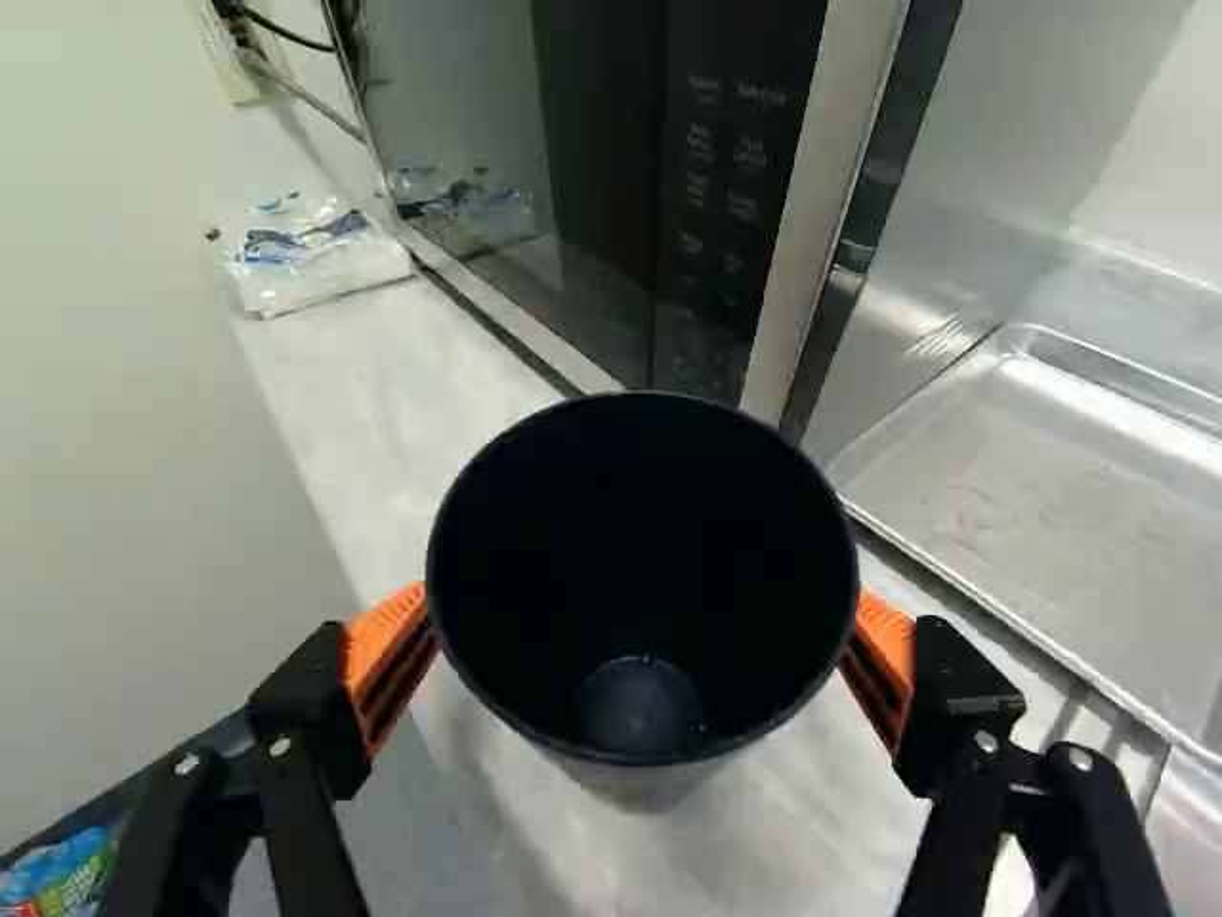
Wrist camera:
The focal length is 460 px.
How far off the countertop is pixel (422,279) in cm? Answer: It's 0.0 cm up.
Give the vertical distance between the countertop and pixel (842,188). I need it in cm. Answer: It's 20.2 cm up.
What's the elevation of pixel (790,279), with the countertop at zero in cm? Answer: It's 17.0 cm up.
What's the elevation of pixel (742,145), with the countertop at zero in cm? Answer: Its height is 20.5 cm.
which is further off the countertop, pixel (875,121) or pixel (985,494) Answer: Pixel (875,121) is higher.
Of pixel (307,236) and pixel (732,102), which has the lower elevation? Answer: It's pixel (307,236).
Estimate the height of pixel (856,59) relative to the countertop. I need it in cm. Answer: It's 23.2 cm up.
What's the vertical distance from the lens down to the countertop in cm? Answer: It's 25.4 cm up.
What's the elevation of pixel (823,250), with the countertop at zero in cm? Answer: It's 18.3 cm up.
